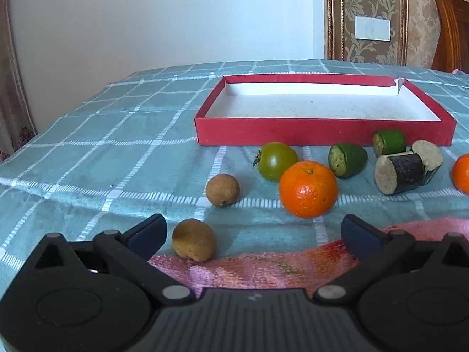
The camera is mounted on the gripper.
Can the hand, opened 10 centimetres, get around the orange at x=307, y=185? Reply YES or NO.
YES
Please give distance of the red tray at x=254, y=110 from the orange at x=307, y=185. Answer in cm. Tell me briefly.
Around 21.9 centimetres, point to point.
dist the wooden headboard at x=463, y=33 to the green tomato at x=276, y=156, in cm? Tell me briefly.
About 135.8 centimetres.
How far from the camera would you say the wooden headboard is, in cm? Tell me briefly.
Its depth is about 90.2 centimetres.
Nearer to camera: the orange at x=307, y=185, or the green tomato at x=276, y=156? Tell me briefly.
The orange is nearer.
